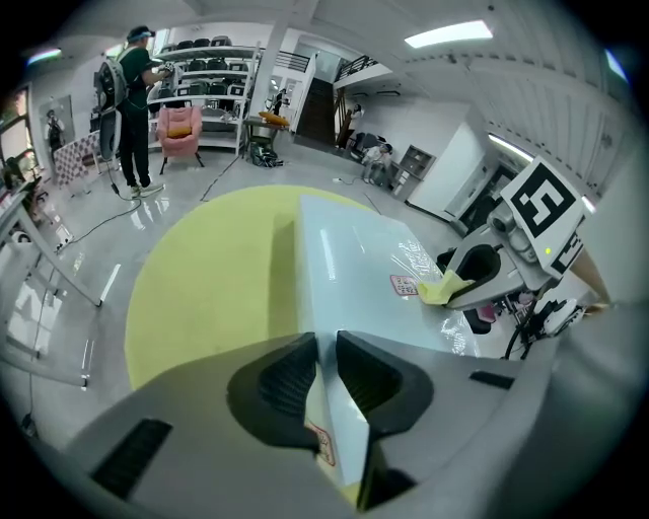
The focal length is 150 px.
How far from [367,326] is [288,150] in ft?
11.96

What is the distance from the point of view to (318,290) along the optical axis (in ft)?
0.41

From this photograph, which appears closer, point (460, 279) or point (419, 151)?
point (460, 279)

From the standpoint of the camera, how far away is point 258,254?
19.7 cm

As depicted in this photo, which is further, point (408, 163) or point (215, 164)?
point (408, 163)

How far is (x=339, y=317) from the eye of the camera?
0.12 metres

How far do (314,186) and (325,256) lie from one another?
7.738ft

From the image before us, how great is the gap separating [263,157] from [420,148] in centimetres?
347.5

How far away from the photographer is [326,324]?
0.11 meters

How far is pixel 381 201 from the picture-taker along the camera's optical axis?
2.84 m

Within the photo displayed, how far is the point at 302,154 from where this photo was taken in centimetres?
291.1

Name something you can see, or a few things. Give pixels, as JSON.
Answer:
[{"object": "person", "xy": [131, 101]}]

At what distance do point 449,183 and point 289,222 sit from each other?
4.53 metres

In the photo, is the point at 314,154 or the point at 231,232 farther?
the point at 314,154

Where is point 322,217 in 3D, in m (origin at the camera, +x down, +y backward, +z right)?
(-0.050, -0.180, -0.001)

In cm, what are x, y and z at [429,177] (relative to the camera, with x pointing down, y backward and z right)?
(-181.6, -278.9, 235.8)

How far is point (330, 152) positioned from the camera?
320.6cm

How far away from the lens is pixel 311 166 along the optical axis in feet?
9.29
